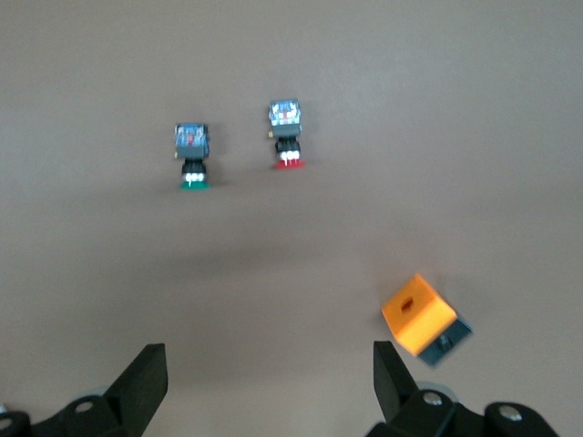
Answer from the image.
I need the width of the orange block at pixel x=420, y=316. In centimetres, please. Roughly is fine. 9 cm
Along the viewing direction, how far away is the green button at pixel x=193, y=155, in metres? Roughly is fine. 0.42 m
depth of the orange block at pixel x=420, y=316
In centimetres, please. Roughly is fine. 42 cm
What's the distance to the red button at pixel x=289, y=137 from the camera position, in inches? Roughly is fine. 17 in
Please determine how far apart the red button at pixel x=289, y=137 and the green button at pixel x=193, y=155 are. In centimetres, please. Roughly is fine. 12 cm
